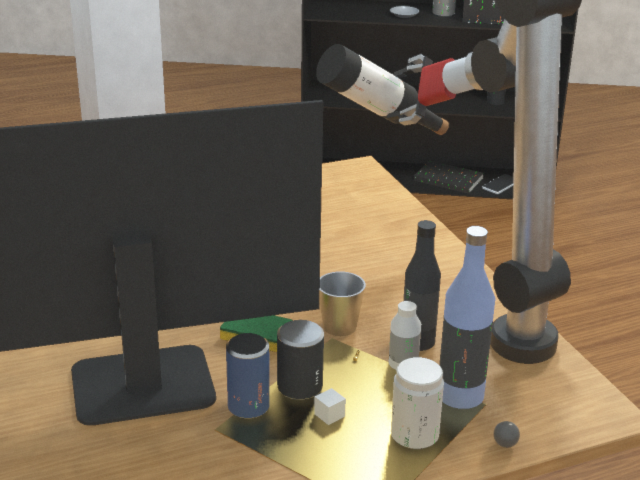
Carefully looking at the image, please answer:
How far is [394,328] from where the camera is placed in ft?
5.72

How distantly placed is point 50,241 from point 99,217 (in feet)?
0.26

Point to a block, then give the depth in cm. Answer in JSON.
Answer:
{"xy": [330, 406], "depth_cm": 163.3}

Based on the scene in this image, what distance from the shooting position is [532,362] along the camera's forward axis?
1.79 m

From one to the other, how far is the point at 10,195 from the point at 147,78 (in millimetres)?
1612

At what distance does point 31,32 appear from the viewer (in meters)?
4.81

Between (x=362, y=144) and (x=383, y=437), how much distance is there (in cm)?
235.2

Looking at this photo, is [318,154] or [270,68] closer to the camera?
[318,154]

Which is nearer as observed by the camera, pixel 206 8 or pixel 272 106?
pixel 272 106

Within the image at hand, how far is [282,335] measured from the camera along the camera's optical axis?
1665mm

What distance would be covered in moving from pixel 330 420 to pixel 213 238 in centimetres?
33.4

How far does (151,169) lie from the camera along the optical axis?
1.54 m

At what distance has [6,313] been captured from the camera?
1.60 metres

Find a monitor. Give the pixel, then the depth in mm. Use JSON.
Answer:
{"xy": [156, 241], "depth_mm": 1604}

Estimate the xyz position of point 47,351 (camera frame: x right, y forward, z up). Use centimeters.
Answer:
(-46.3, 180.8, -19.0)

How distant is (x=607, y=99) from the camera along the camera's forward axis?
14.743 feet

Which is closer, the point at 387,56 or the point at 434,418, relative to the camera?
the point at 434,418

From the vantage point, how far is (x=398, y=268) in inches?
81.38

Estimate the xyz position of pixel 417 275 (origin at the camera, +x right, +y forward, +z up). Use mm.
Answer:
(161, 1760, -59)
